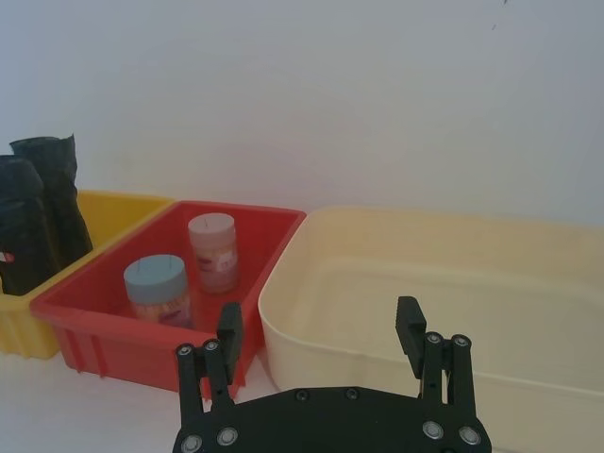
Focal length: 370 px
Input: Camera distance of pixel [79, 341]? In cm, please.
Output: 29.9 cm
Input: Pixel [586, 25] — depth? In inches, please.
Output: 15.7 in
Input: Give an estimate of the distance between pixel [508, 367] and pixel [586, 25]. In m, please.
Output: 0.371 m
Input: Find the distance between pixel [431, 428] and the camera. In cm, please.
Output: 10.0 cm
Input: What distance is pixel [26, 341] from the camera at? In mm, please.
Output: 326 mm
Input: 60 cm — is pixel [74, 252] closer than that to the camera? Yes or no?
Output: yes
